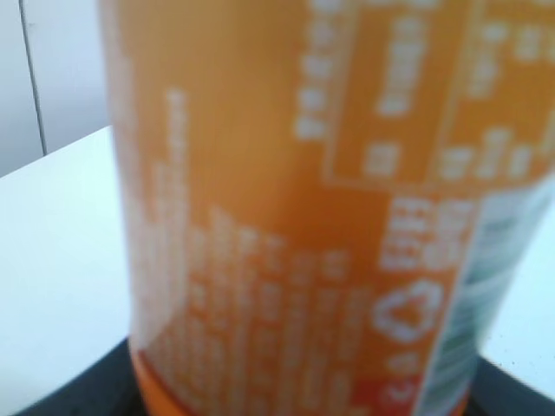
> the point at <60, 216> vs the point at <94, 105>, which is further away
Between the point at <60, 216> and the point at <94, 105>, the one lying at greater depth is the point at <94, 105>.
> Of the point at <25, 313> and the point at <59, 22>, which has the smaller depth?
Between the point at <25, 313> and the point at <59, 22>, the lens is nearest to the point at <25, 313>.
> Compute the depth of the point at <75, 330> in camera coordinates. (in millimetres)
Looking through the camera, the point at <75, 330> is about 192 mm away.
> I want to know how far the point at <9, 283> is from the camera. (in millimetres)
The point at <9, 283> sits 217 mm from the camera.
